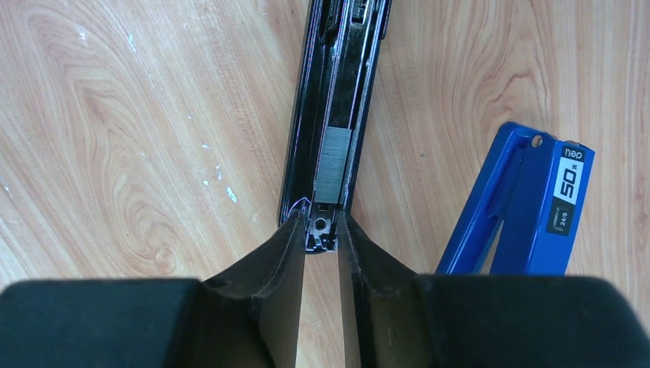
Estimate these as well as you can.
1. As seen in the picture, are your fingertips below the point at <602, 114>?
yes
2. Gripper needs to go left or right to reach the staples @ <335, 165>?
right
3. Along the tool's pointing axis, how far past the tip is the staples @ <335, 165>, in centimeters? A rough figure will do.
2 cm
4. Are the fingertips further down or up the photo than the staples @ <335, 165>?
down
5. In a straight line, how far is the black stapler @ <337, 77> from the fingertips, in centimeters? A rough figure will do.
6 cm
